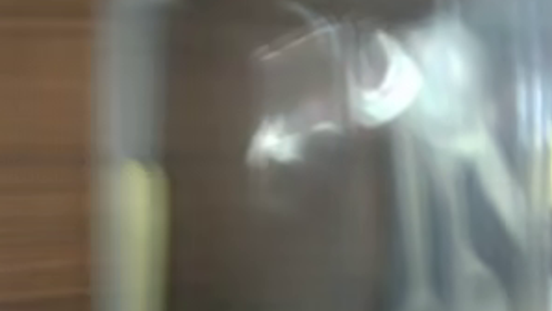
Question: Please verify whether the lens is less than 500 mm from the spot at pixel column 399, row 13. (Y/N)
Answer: Y

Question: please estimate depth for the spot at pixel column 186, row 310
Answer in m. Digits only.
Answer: 0.253

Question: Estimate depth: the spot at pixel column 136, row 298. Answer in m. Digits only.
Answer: 0.244

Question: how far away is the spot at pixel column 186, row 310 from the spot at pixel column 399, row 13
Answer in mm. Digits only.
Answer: 171

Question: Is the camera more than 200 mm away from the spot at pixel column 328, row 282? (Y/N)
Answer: Y

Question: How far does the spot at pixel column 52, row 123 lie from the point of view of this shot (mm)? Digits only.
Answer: 231

